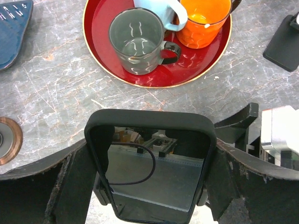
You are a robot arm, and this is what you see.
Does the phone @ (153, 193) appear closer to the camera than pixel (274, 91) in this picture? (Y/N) Y.
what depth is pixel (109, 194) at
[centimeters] 15.3 centimeters.
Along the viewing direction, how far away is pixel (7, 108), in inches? 14.8 inches.
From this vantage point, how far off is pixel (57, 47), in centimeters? 39.9 centimeters.
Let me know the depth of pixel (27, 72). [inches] 15.3 inches.
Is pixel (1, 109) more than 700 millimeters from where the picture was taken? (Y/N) N.
